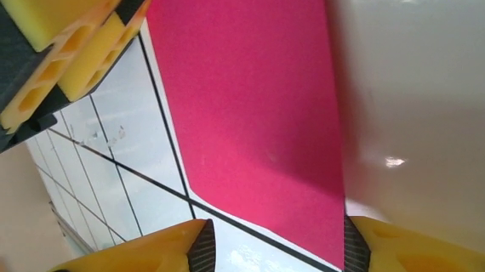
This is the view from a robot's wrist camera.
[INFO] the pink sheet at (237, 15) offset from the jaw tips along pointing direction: 4.1 cm
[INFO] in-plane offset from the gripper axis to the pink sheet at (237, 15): 1.2 cm left, 5.2 cm up
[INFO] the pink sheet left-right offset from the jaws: 1.2 cm left
